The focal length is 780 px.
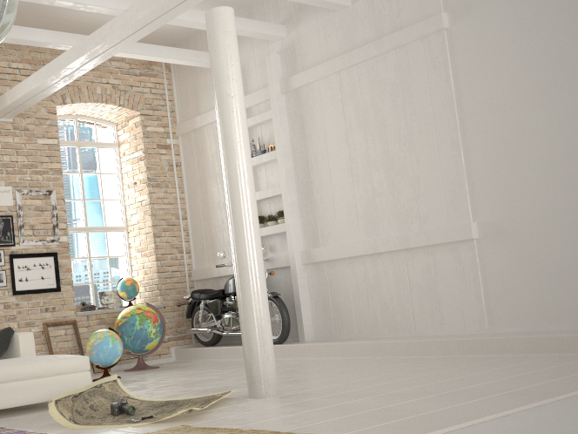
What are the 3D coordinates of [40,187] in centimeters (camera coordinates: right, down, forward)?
(-331, -41, 1008)

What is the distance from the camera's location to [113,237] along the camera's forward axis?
11.6m

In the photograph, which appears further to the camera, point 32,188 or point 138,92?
point 138,92

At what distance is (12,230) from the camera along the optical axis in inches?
380

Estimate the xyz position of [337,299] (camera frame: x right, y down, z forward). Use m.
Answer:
(0.57, 1.02, 9.84)

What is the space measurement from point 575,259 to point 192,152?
18.9 feet

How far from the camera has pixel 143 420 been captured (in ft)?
17.2

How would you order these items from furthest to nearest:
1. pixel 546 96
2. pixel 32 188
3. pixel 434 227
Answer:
1. pixel 32 188
2. pixel 434 227
3. pixel 546 96

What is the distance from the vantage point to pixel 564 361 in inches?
271

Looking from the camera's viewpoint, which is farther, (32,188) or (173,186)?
(173,186)

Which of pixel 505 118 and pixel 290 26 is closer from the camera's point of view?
pixel 505 118

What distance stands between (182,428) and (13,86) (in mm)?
6806

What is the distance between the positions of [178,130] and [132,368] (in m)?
3.80

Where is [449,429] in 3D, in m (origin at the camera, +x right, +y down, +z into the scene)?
(0.80, 1.09, 4.18)

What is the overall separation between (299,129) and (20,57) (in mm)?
3871

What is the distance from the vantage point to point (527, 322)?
27.0ft

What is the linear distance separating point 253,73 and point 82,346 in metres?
4.38

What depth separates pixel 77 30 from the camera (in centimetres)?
1064

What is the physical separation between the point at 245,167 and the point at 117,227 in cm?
596

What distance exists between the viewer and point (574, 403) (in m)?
4.79

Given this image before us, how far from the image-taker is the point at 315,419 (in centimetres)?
475

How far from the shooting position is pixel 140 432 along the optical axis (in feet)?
15.5

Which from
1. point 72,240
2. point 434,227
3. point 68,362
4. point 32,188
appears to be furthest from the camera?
point 72,240
